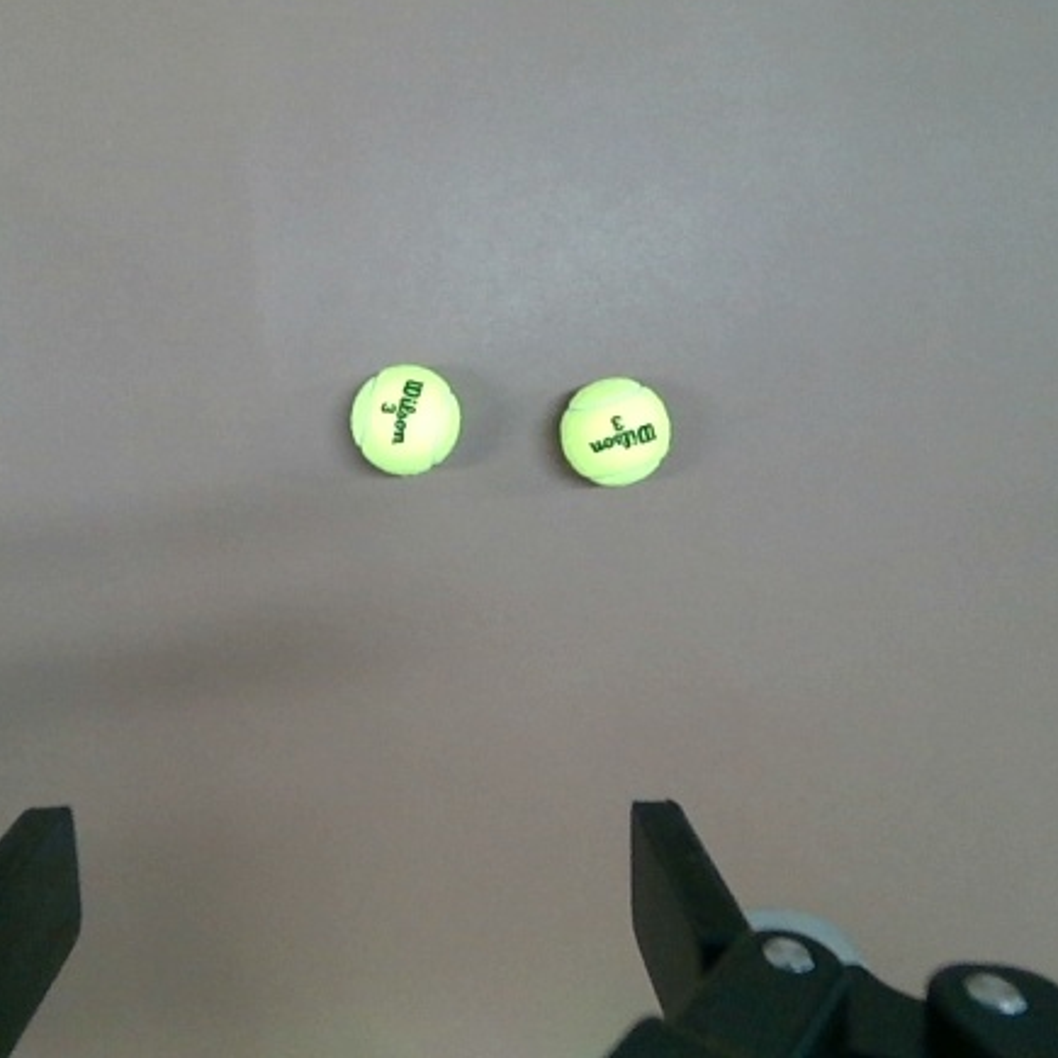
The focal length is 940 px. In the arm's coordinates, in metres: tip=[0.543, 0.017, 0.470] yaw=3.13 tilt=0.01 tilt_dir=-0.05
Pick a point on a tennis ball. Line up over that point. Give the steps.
Tennis ball: pixel (402, 407)
Where the gripper would land: (400, 485)
Error right in the image ≈ 0.003 m
Error up in the image ≈ 0.055 m
Image right, in the arm's axes = (cos(yaw), sin(yaw)) = (cos(3.13), sin(3.13)) = (-1.000, 0.012)
Image up, in the arm's axes = (-sin(yaw), cos(yaw)) = (-0.012, -1.000)
Move = error right × image right + error up × image up = 0.003 × (-1.000, 0.012) + 0.055 × (-0.012, -1.000) = (-0.004, -0.055) m
Target = tip + move = (0.543, 0.017) + (-0.004, -0.055) = (0.539, -0.038) m
Distance to move = √((-0.004)² + (-0.055)²) = 0.055 m
Lined up before moving (within 0.02 m)? 0.055 ≥ 0.02, so no
